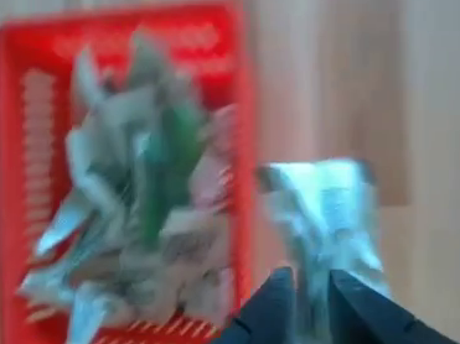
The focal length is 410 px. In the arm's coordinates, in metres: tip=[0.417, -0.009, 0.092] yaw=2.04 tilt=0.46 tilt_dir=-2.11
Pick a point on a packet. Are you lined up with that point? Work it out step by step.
Packet: pixel (318, 194)
Spot straight below the gripper: (346, 259)
Gap right in the picture ≈ -0.003 m
Gap up in the picture ≈ 0.026 m
Picture right, in the arm's axes = (cos(yaw), sin(yaw)) = (cos(2.04), sin(2.04)) = (-0.452, 0.892)
Picture up, in the arm's axes = (-sin(yaw), cos(yaw)) = (-0.892, -0.452)
Move = gap right × picture right + gap up × picture up = -0.003 × (-0.452, 0.892) + 0.026 × (-0.892, -0.452) = (-0.022, -0.014) m
Goal = tip + move = (0.417, -0.009) + (-0.022, -0.014) = (0.395, -0.023) m
Length of the move = √((-0.022)² + (-0.014)²) = 0.026 m
Lined up (within 0.02 m)? 0.026 ≥ 0.02, so no
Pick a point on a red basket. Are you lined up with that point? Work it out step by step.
Red basket: pixel (37, 64)
Spot straight below the gripper: (346, 259)
Gap right in the picture ≈ -0.153 m
Gap up in the picture ≈ 0.099 m
Picture right, in the arm's axes = (cos(yaw), sin(yaw)) = (cos(2.04), sin(2.04)) = (-0.452, 0.892)
Picture up, in the arm's axes = (-sin(yaw), cos(yaw)) = (-0.892, -0.452)
Move = gap right × picture right + gap up × picture up = -0.153 × (-0.452, 0.892) + 0.099 × (-0.892, -0.452) = (-0.019, -0.181) m
Goal = tip + move = (0.417, -0.009) + (-0.019, -0.181) = (0.398, -0.190) m
Length of the move = √((-0.019)² + (-0.181)²) = 0.182 m
Lined up (within 0.02 m)? 0.182 ≥ 0.02, so no
